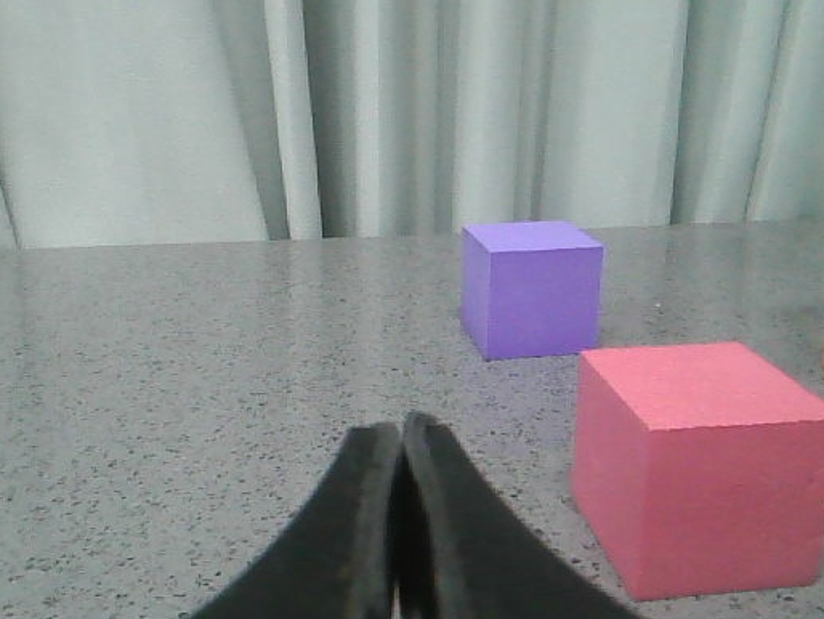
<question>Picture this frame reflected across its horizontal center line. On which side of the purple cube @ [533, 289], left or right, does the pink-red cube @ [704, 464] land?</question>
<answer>right</answer>
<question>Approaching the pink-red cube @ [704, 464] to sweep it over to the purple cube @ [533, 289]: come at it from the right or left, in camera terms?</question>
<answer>right</answer>
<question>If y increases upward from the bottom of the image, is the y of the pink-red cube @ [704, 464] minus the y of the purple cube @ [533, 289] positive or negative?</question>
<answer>negative</answer>
